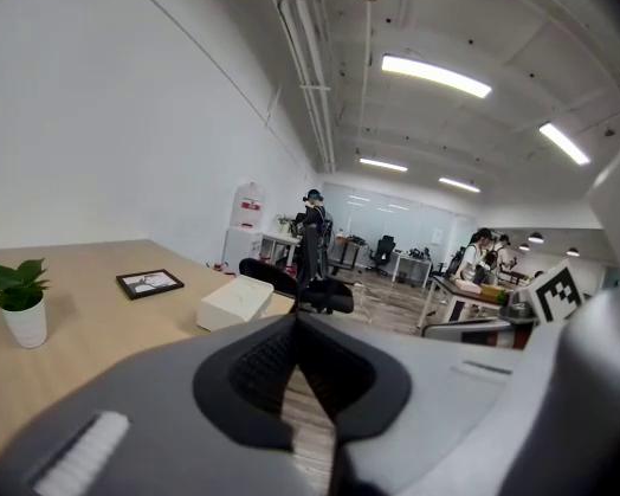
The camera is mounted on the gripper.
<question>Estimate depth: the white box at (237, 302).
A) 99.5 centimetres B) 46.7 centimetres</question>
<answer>B) 46.7 centimetres</answer>
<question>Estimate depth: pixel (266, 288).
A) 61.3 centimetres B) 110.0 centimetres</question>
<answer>A) 61.3 centimetres</answer>
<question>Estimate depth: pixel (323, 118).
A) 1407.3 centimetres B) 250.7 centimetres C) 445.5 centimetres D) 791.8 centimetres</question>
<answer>B) 250.7 centimetres</answer>
